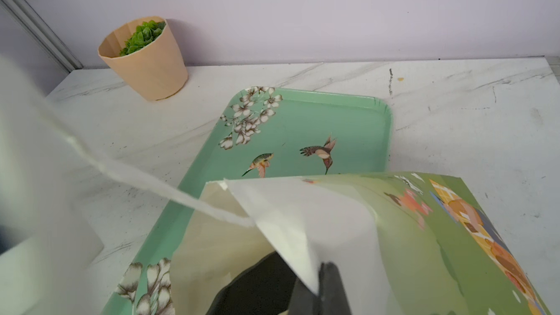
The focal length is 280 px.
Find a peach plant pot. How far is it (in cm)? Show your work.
Location: (152, 70)
Edges: (125, 81), (172, 34)
Apparent span = sqrt((172 - 125)^2 + (81 - 34)^2) = 66 px
Actual span ≈ 12.4 cm
Distance from the camera = focal length * actual span / apparent span = 280 * 12.4 / 66 = 52.6 cm
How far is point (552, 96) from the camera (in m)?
0.46
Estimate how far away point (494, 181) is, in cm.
38.5
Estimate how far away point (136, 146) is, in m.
0.53
